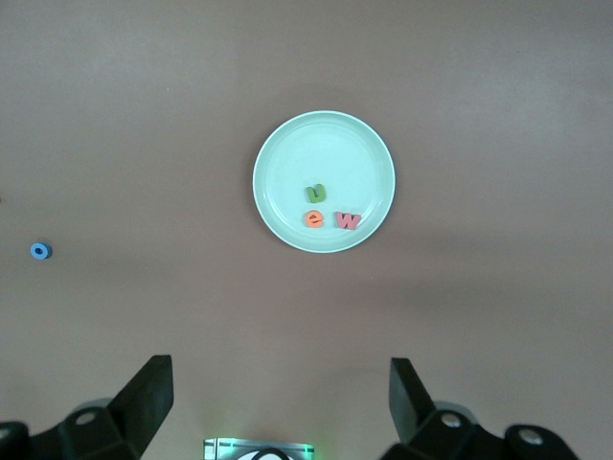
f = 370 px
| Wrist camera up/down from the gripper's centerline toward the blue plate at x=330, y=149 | up |
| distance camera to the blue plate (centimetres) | 51.8 |
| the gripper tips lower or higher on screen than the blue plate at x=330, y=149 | lower |
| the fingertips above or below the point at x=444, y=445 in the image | above |
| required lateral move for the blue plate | right |
